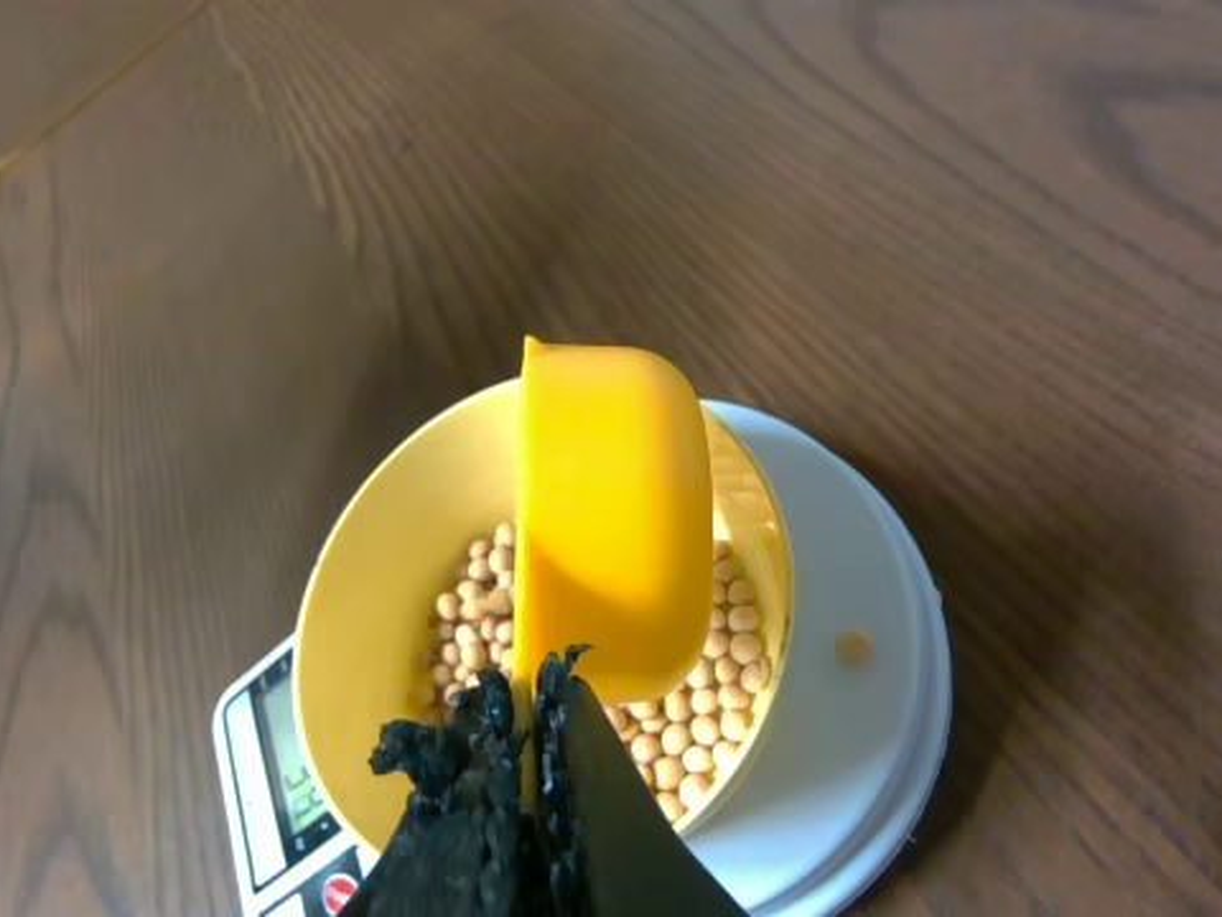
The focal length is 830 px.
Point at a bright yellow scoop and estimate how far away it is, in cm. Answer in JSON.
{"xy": [614, 551], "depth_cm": 12.6}
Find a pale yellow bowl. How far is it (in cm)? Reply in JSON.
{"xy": [434, 500], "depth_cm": 22.6}
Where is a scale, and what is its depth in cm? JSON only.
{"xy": [805, 831], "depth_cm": 17.4}
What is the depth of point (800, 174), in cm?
32.2
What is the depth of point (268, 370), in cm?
41.7
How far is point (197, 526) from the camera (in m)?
0.379
